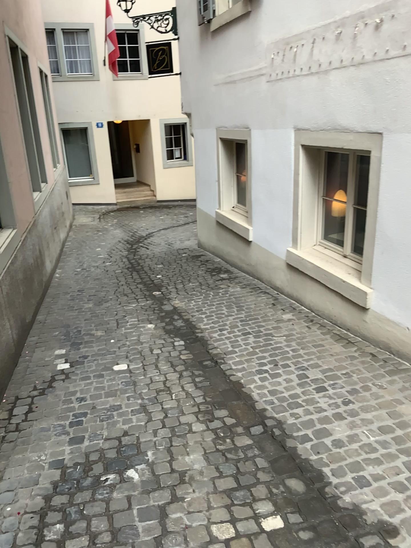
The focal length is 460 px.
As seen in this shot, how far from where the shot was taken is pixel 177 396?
308cm

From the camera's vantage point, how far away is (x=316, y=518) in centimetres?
199

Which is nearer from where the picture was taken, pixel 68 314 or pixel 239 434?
pixel 239 434

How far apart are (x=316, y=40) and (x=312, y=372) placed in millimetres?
2740

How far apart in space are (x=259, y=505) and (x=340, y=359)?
157 centimetres

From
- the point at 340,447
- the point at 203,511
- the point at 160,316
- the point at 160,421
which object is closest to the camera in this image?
the point at 203,511

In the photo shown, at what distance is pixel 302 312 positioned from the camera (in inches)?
175

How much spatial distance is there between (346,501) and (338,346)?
165cm

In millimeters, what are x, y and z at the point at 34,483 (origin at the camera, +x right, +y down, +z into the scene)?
(-842, 1067, 2262)

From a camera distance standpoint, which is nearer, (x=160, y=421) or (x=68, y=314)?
(x=160, y=421)

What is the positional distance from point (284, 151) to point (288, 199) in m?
0.48

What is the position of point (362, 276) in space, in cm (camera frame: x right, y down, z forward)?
(132, 7, 385)

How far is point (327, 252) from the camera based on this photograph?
443cm

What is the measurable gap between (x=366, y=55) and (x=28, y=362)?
11.4 feet

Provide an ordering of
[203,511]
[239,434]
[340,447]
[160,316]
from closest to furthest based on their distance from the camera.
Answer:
[203,511] → [340,447] → [239,434] → [160,316]

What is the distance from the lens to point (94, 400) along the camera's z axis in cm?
308

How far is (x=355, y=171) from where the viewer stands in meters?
3.91

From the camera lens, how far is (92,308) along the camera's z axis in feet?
16.1

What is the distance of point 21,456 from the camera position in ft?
8.23

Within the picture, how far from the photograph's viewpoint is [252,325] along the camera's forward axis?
423 centimetres

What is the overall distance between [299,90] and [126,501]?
3684 mm

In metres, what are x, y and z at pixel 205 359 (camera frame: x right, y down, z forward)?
(0.01, 0.72, 3.61)

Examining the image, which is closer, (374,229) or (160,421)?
(160,421)
